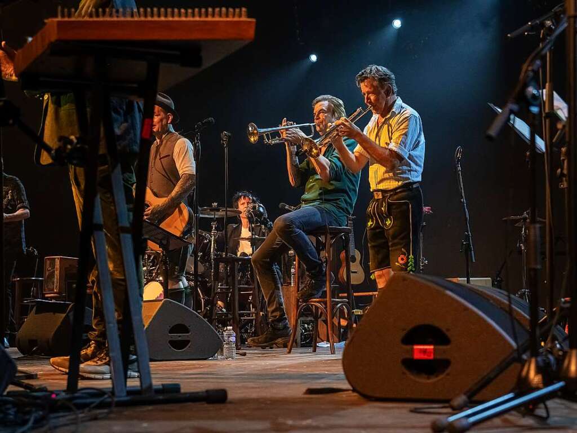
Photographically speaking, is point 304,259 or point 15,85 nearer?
point 304,259

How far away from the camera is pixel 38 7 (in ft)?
26.9

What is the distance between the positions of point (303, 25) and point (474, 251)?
13.1 feet

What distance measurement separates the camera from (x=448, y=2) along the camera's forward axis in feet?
30.1

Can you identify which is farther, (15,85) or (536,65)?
(15,85)

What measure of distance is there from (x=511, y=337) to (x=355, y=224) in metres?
8.02

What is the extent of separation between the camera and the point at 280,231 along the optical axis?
4961 mm

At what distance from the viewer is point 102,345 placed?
3.01m

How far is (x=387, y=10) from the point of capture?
372 inches

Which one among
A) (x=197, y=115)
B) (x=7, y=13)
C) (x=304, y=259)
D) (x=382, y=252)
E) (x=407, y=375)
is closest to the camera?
(x=407, y=375)

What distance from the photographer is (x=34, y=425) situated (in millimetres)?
1634

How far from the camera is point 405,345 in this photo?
2.12 metres

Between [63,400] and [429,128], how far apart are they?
8.26 m

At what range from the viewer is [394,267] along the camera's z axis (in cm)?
391

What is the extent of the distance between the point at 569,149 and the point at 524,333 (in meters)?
0.71

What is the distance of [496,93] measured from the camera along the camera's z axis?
8.97 m

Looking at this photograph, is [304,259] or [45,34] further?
[304,259]

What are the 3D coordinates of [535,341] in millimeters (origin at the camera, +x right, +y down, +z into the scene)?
(611, 308, 1683)

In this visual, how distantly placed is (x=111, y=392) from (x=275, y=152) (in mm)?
8550

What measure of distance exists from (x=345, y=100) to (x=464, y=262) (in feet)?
9.42

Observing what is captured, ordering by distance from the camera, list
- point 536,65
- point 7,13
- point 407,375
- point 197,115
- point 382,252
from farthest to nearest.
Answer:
point 197,115, point 7,13, point 382,252, point 407,375, point 536,65

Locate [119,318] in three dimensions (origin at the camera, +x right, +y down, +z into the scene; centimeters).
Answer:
(-69, 42, 278)

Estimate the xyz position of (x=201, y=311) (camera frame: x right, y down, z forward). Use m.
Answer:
(-1.05, 1.14, 8.20)
